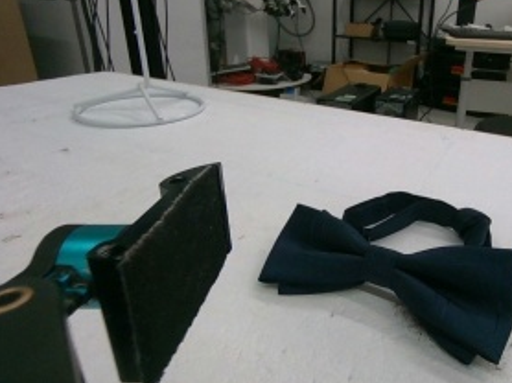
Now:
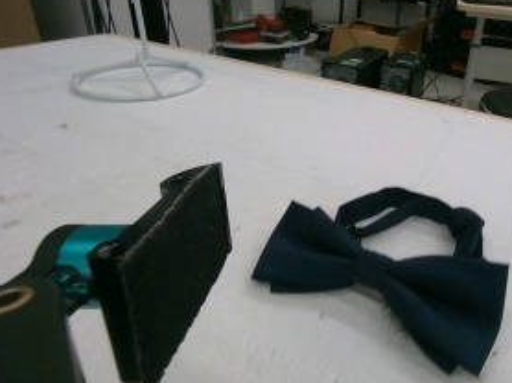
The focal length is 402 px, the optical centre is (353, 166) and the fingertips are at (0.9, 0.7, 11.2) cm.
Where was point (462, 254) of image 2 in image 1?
[472, 246]
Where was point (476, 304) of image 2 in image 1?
[490, 292]
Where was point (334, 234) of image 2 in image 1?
[341, 232]
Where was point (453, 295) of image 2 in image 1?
[467, 284]
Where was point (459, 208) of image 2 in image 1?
[465, 209]
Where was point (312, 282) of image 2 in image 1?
[320, 281]
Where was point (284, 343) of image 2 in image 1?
[295, 341]
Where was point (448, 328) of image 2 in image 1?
[463, 318]
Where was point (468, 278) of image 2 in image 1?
[481, 266]
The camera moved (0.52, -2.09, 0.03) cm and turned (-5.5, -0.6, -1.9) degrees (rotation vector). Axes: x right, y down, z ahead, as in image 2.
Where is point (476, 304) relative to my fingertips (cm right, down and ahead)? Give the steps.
Same point in image 1: (490, 292)
Lens distortion: small
With the camera's turn undone = (490, 292) rotated by (5.5, 0.6, 1.9) degrees = (488, 255)
Disparity in y = 255 − 304 = -49 px
Pixels from centre = 255 − 166 = 89 px
Depth = (focal length × move down − pixels from centre × move ahead) ÷ disparity = (402 × (-2.09) − 89 × 0.03) ÷ (-49) = (-840.18 − 2.67) ÷ (-49) = -842.85 ÷ (-49) = 17.2 cm
Right of the camera = (x − centre x) × depth ÷ focal length = (476 − 353) × 17.2 ÷ 402 = 5.3 cm
Down from the camera = (y − centre y) × depth ÷ focal length = (304 − 166) × 17.2 ÷ 402 = 5.9 cm
Offset = (right, down, depth) − fingertips = (5.3, 5.9, 17.2) − (0.9, 0.7, 11.2) = (4.4, 5.2, 6.0) cm
Is that point where the fingertips would close? no
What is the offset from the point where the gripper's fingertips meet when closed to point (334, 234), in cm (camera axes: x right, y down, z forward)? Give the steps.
Same point in image 1: (341, 232)
Lens distortion: small
With the camera's turn undone = (341, 232) rotated by (5.5, 0.6, 1.9) degrees = (344, 193)
Disparity in y = 193 − 234 = -41 px
Pixels from centre = 193 − 166 = 27 px
Depth = (focal length × move down − pixels from centre × move ahead) ÷ disparity = (402 × (-2.09) − 27 × 0.03) ÷ (-41) = (-840.18 − 0.81) ÷ (-41) = -840.99 ÷ (-41) = 20.5 cm
Right of the camera = (x − centre x) × depth ÷ focal length = (334 − 353) × 20.5 ÷ 402 = -1.0 cm
Down from the camera = (y − centre y) × depth ÷ focal length = (234 − 166) × 20.5 ÷ 402 = 3.5 cm
Offset = (right, down, depth) − fingertips = (-1.0, 3.5, 20.5) − (0.9, 0.7, 11.2) = (-1.9, 2.8, 9.3) cm
Is that point where the fingertips would close? no
